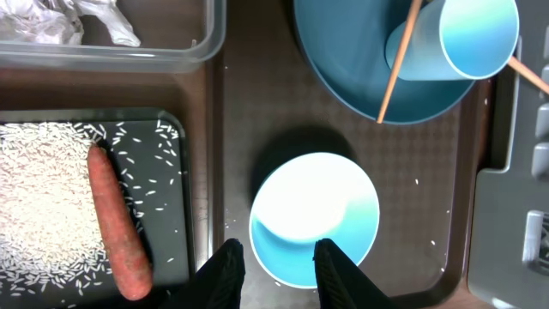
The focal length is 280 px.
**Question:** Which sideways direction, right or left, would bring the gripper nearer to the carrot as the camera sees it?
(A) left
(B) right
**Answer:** A

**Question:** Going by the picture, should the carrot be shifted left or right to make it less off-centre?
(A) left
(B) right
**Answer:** B

